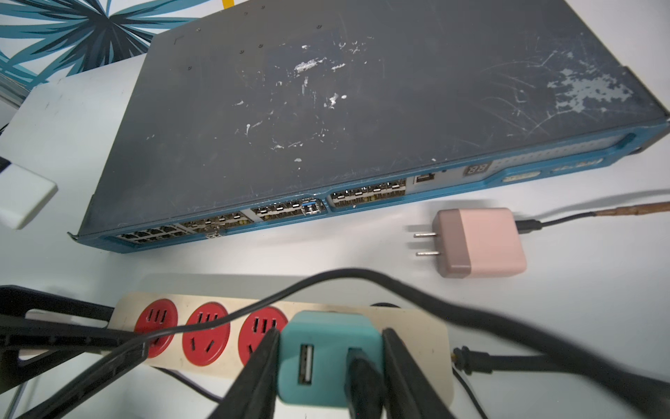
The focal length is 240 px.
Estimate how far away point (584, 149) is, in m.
0.158
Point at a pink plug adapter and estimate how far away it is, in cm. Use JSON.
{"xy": [478, 243], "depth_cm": 14.9}
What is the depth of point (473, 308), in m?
0.159
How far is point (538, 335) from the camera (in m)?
0.146
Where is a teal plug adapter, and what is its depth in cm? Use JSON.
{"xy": [319, 335], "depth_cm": 8.6}
